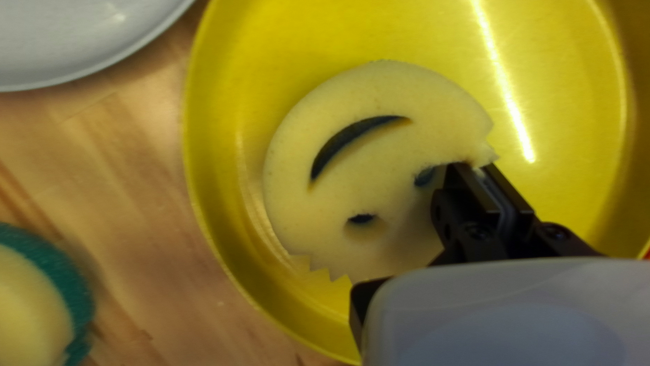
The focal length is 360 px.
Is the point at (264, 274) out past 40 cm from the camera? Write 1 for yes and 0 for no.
0
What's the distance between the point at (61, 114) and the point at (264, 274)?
12.9 cm
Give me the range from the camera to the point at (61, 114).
17.6 cm
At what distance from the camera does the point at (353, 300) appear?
9.9 cm
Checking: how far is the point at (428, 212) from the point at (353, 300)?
7.3 cm
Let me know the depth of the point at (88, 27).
16.6 cm
